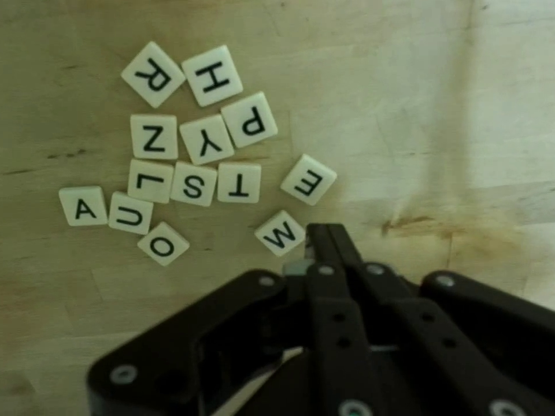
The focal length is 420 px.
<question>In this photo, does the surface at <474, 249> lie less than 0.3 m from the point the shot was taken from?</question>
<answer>Yes</answer>
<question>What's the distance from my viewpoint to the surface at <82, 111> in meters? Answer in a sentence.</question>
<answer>The distance from the camera to the surface at <82, 111> is 0.170 m.</answer>
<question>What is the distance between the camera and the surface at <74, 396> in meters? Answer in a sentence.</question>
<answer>The surface at <74, 396> sits 0.076 m from the camera.</answer>
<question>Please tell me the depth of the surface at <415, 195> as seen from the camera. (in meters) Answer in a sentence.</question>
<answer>The camera is separated from the surface at <415, 195> by 0.200 m.</answer>
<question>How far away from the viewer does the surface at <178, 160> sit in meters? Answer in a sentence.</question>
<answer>The surface at <178, 160> appears at a camera distance of 0.181 m.</answer>
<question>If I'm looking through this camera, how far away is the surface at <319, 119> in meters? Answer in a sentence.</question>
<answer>Along the camera's viewing axis, the surface at <319, 119> is 0.178 m out.</answer>
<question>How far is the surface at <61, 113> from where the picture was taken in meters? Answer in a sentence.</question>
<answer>The picture puts the surface at <61, 113> at a depth of 0.169 m.</answer>
